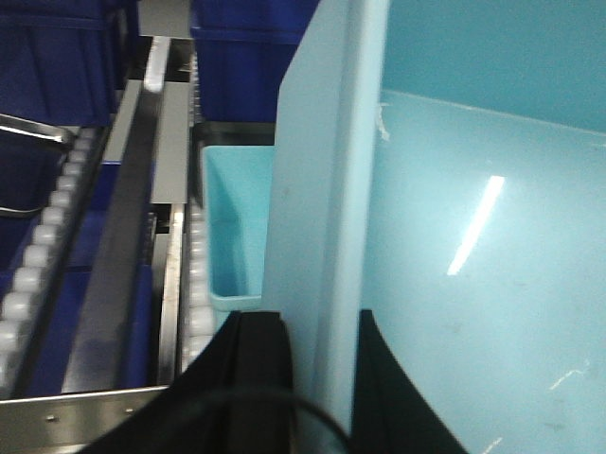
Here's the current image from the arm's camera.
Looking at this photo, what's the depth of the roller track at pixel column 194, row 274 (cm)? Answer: 52.2 cm
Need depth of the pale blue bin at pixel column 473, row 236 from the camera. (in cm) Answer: 20.7 cm
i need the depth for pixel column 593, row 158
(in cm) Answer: 23.9 cm
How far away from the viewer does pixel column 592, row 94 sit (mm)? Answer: 233 mm
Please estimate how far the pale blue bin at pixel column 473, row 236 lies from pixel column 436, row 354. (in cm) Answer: 5.6 cm
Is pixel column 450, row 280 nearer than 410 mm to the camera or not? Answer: yep
